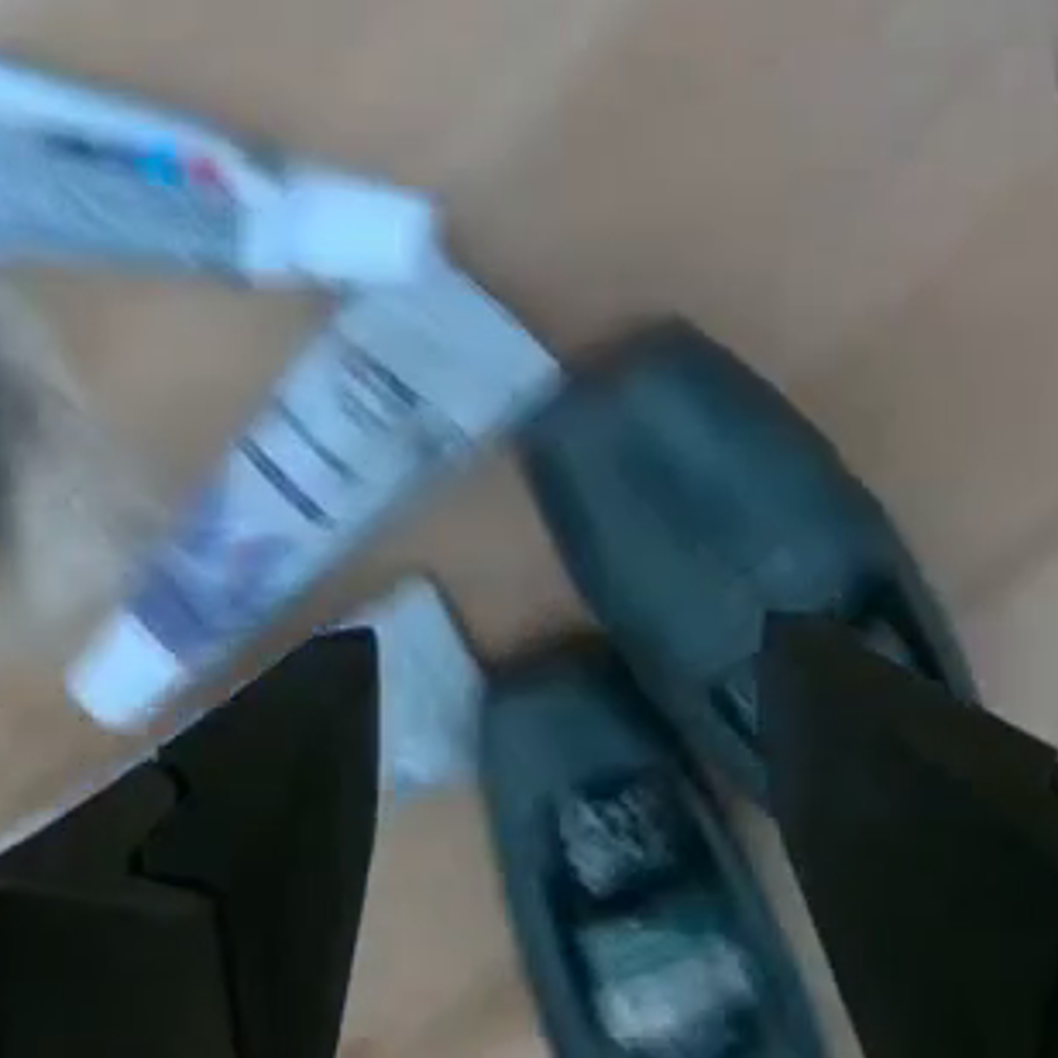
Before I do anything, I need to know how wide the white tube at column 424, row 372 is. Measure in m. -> ~0.026 meters.
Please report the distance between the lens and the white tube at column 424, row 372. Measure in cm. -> ~18.4 centimeters.
